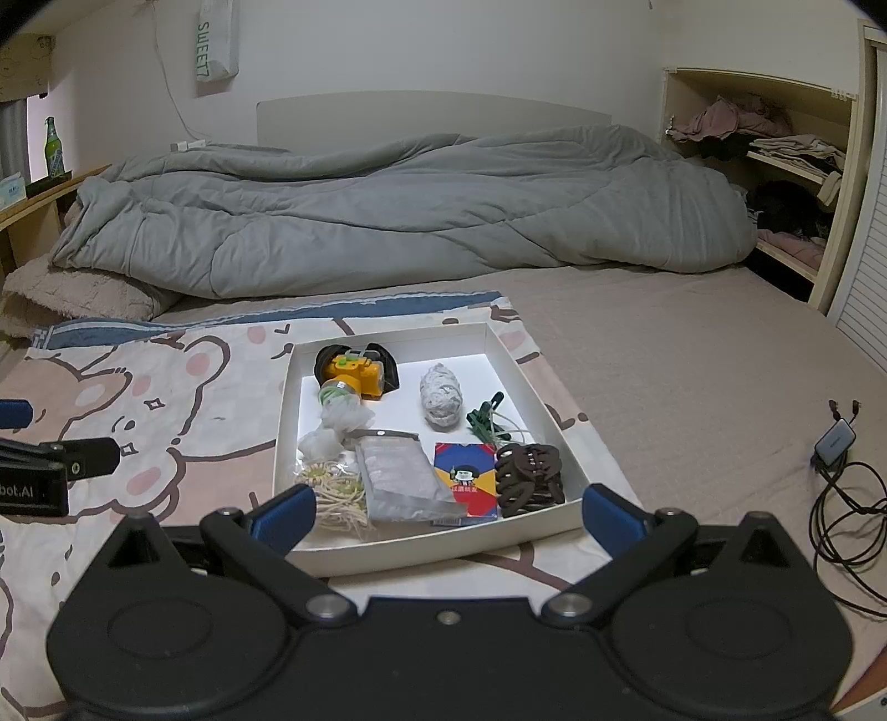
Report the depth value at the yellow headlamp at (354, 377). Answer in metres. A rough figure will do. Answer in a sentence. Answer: The depth of the yellow headlamp at (354, 377) is 0.49m.
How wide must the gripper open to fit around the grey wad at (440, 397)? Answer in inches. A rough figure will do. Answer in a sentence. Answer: From the image, the width of the grey wad at (440, 397) is estimated at 2in.
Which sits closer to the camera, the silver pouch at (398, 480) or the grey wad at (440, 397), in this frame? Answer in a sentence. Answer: Between the grey wad at (440, 397) and the silver pouch at (398, 480), the nearer to the camera turns out to be the silver pouch.
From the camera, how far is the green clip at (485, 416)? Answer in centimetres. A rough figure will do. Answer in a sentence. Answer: The green clip at (485, 416) lies at roughly 45cm from the camera.
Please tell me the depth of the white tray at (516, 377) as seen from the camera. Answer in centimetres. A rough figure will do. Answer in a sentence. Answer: In camera coordinates, the white tray at (516, 377) has a depth of 50cm.
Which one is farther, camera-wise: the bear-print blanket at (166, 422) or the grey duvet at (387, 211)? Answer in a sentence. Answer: Seen from the camera, of the bear-print blanket at (166, 422) and the grey duvet at (387, 211) the further one is the grey duvet.
